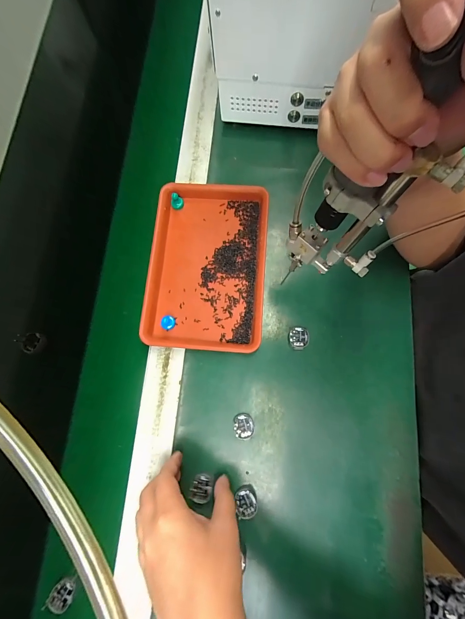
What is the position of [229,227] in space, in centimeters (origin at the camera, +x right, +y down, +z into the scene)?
(-0.4, -12.0, 39.7)

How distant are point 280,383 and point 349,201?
0.780 feet

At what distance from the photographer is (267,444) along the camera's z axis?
334 millimetres

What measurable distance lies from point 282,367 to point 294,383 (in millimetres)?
25

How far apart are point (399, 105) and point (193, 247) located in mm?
294

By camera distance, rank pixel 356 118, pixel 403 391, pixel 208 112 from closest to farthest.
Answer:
pixel 356 118 < pixel 403 391 < pixel 208 112

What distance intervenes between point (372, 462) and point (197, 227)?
0.38 m

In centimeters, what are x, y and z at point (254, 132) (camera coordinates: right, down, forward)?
(3.5, -28.0, 42.9)

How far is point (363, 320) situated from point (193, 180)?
0.32 meters

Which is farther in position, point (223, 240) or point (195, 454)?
point (223, 240)

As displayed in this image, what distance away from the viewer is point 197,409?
1.131 feet

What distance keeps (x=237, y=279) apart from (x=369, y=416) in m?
0.24

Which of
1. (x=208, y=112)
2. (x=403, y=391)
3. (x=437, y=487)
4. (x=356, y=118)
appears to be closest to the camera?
(x=356, y=118)

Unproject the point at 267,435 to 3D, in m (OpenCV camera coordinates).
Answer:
(0.043, 0.155, 0.336)

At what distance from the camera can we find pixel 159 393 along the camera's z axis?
0.35 meters

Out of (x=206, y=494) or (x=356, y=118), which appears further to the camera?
(x=206, y=494)

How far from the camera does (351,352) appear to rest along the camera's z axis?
1.176 ft

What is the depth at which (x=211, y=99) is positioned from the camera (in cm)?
45.6

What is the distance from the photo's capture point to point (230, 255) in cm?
38.4

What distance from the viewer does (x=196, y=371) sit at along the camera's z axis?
35.3cm

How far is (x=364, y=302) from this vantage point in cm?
35.5

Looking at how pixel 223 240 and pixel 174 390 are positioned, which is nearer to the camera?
pixel 174 390

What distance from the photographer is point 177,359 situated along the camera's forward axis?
1.187 ft
